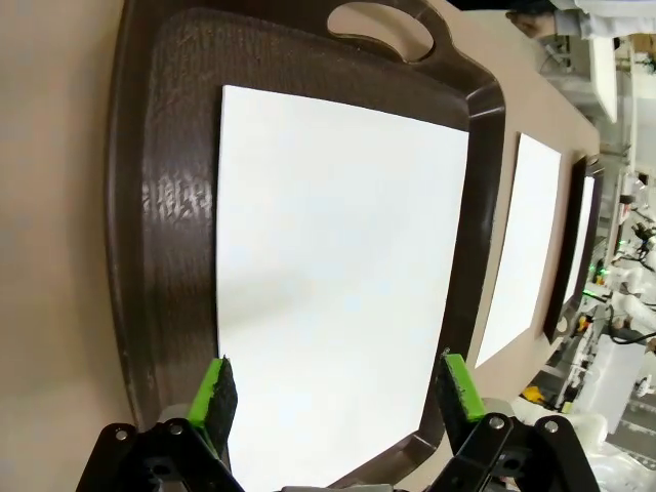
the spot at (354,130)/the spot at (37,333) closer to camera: the spot at (37,333)
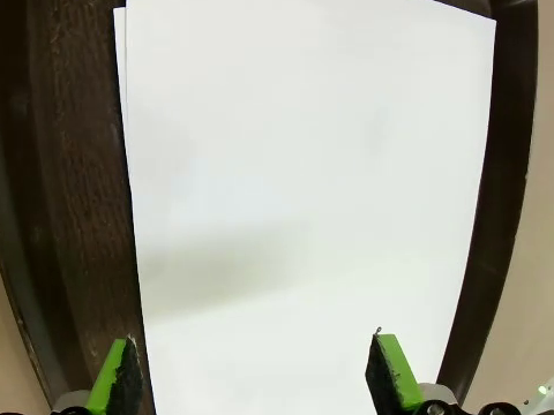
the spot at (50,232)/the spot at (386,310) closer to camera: the spot at (50,232)
